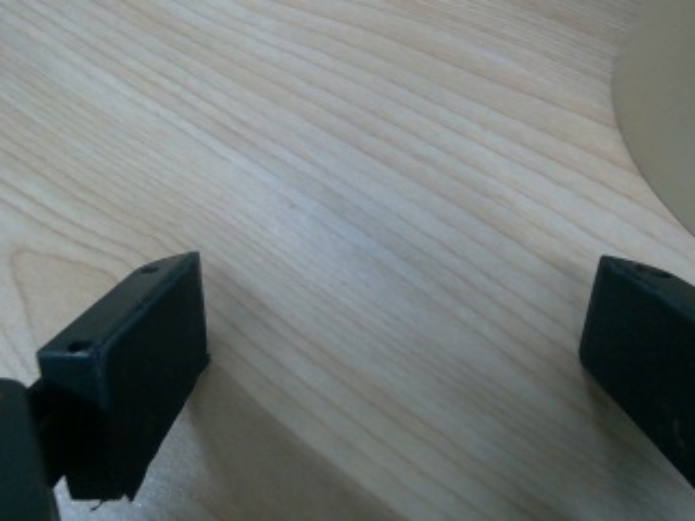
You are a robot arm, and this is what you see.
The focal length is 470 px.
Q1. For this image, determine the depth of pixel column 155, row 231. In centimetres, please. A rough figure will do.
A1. 12

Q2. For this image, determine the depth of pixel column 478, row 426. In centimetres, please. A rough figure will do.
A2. 9

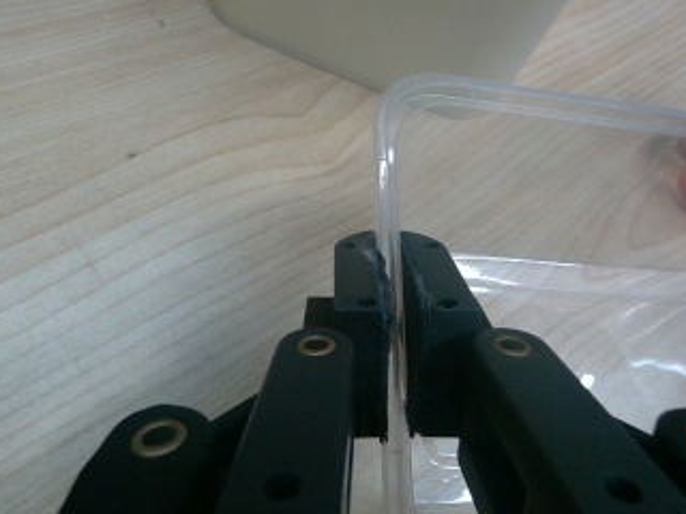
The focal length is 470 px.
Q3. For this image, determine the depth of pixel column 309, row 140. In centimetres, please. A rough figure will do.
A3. 19

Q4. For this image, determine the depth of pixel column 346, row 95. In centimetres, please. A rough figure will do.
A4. 20

